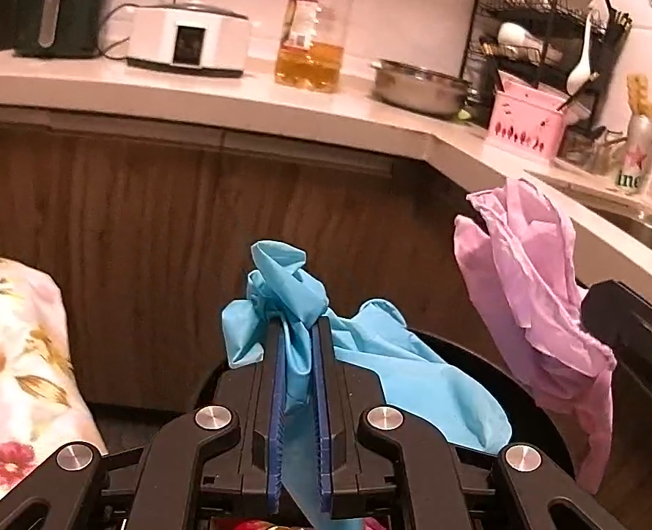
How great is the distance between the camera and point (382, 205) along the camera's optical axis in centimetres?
79.4

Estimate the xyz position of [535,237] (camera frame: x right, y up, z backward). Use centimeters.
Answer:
(7.1, 0.8, -14.0)

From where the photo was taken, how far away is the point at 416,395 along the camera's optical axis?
115 mm

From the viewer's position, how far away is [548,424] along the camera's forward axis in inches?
9.95

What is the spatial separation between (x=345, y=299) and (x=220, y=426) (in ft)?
2.64

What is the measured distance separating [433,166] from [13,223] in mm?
762

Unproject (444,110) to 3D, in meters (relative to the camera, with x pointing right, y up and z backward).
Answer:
(0.306, 0.387, -1.060)

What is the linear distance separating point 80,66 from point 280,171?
1.494 ft

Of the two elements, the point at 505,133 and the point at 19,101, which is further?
the point at 505,133

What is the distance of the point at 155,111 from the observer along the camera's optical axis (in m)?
0.62

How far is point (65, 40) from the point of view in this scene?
76.8cm

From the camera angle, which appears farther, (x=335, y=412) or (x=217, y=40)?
(x=217, y=40)

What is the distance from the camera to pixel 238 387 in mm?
90

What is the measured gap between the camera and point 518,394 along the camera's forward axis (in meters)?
0.28

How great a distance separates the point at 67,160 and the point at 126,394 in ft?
1.76

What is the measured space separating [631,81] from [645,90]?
0.04 meters

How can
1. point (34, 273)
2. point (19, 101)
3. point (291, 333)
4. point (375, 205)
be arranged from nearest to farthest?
point (291, 333), point (34, 273), point (19, 101), point (375, 205)

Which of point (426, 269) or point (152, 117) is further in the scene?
point (426, 269)

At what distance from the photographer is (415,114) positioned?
1031mm

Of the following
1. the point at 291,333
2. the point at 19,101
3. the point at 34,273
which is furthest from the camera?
the point at 19,101

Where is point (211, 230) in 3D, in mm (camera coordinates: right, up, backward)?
(-197, 58, -749)

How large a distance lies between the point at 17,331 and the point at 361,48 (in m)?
1.17

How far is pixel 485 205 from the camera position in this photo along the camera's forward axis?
0.15m
